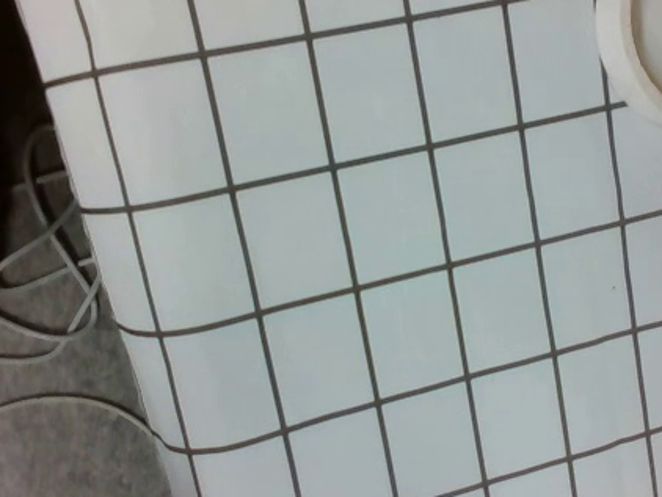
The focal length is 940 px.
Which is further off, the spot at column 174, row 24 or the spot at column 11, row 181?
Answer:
Between the spot at column 174, row 24 and the spot at column 11, row 181, the more distant from the lens is the spot at column 11, row 181.
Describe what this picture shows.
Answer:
A white surface with a dark grid pattern fills most of the view, with part of a round white object at the upper right and pale cables over a grey floor at the left.
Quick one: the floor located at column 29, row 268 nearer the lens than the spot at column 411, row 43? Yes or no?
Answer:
no
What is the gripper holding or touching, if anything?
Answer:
No gripper is visible in the photo, and nothing is seen being held.
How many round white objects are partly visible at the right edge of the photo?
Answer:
There is one.
